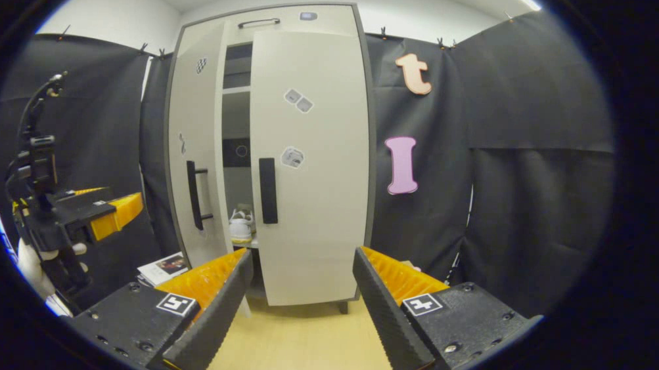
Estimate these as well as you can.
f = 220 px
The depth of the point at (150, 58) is 68.7 cm.
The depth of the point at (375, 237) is 109.6 cm.
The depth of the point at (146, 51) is 61.5 cm.
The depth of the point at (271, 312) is 57.6 cm.
